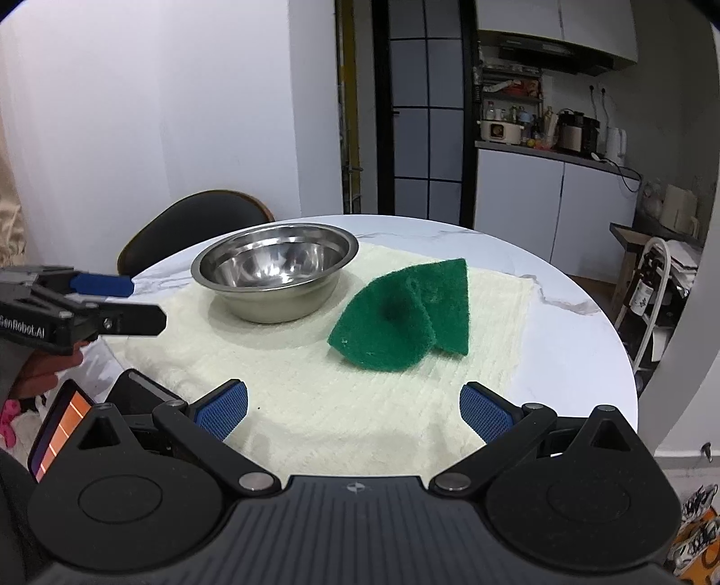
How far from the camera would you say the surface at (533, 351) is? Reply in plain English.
The picture puts the surface at (533, 351) at a depth of 241 mm.
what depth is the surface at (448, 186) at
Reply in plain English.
The distance from the camera to the surface at (448, 186) is 2277 mm.
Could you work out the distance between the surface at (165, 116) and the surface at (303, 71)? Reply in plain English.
The surface at (165, 116) and the surface at (303, 71) are 403 mm apart.
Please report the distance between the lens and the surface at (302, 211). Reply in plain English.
The camera sees the surface at (302, 211) at a depth of 752 mm.
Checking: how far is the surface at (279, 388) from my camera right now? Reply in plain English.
The surface at (279, 388) lies at roughly 212 mm from the camera.
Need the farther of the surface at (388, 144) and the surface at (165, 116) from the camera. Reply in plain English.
Between the surface at (388, 144) and the surface at (165, 116), the object deeper in the scene is the surface at (388, 144).
